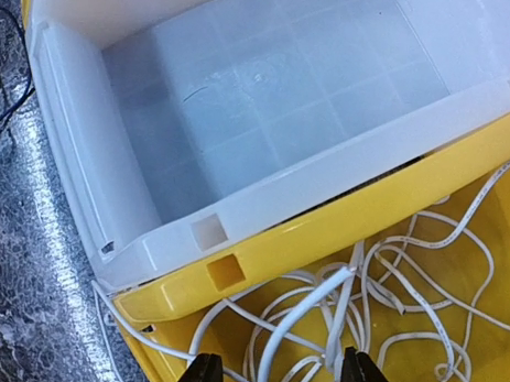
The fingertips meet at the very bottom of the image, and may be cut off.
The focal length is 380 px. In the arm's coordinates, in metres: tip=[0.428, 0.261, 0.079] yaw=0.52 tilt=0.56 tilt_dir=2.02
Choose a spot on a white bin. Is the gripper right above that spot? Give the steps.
White bin: at (269, 101)
Spot straight below the gripper: (276, 318)
Gap right in the picture ≈ -0.003 m
Gap up in the picture ≈ 0.094 m
Picture right, in the arm's axes = (cos(yaw), sin(yaw)) = (cos(0.52), sin(0.52)) = (0.868, 0.497)
Picture up, in the arm's axes = (-sin(yaw), cos(yaw)) = (-0.497, 0.868)
Move = gap right × picture right + gap up × picture up = -0.003 × (0.868, 0.497) + 0.094 × (-0.497, 0.868) = (-0.049, 0.080) m
New position = tip + move = (0.428, 0.261) + (-0.049, 0.080) = (0.379, 0.341) m
Distance to move = √((-0.049)² + 0.080²) = 0.094 m
Lined up (within 0.02 m)? 0.094 ≥ 0.02, so no
